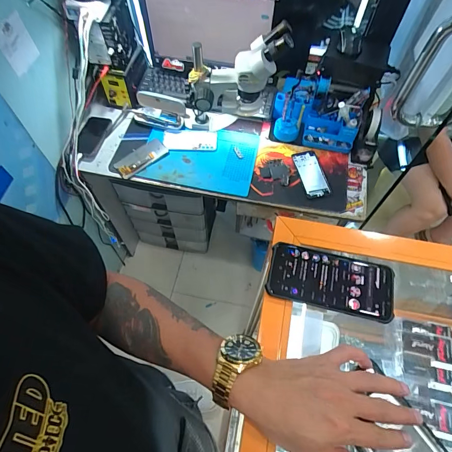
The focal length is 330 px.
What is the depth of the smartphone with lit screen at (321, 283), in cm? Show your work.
Edges: (269, 266), (393, 296)
Actual size ≈ 15.7 cm
Size in the image = √((393 - 269)² + (296 - 266)²) = 128 px
Distance = focal length · actual size / size in the image = 330 · 15.7 / 128 = 40.5 cm
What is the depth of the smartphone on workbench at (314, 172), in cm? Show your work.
Edges: (302, 152), (320, 197)
Actual size ≈ 14.3 cm
Size in the image = √((320 - 302)² + (197 - 152)²) = 48 px
Distance = focal length · actual size / size in the image = 330 · 14.3 / 48 = 98.3 cm
